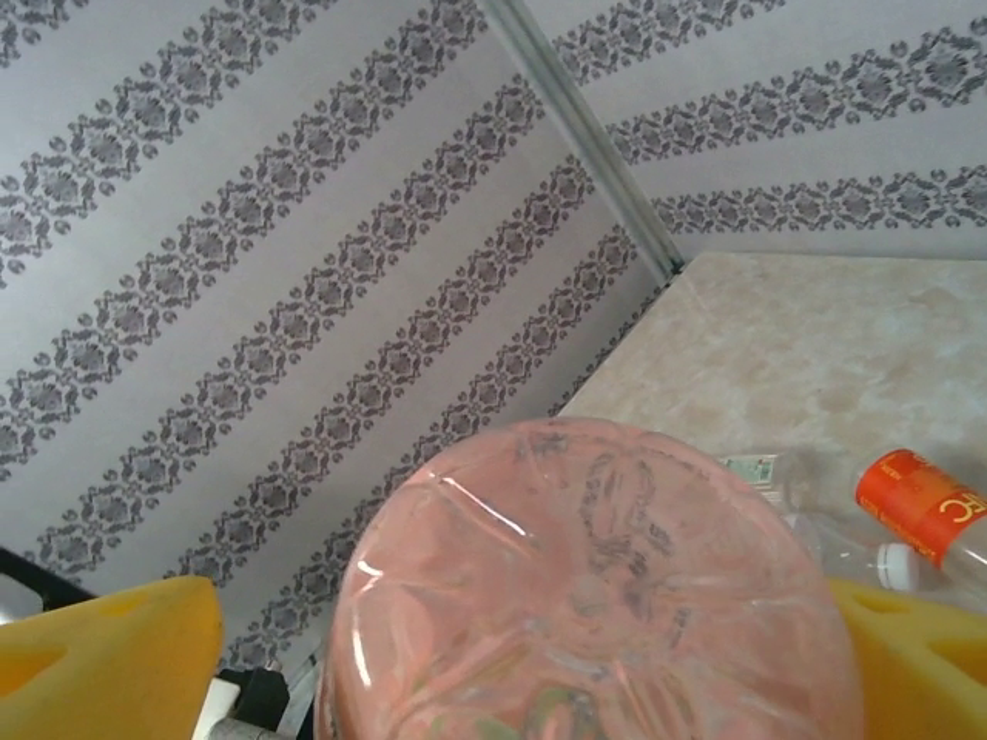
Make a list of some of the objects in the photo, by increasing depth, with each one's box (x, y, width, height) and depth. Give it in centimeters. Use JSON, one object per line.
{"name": "bottle with orange label", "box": [854, 449, 133, 146], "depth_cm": 40.8}
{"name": "clear plastic bottle", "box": [783, 512, 139, 80], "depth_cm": 41.9}
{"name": "clear plastic bottle", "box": [719, 450, 95, 63], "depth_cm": 51.1}

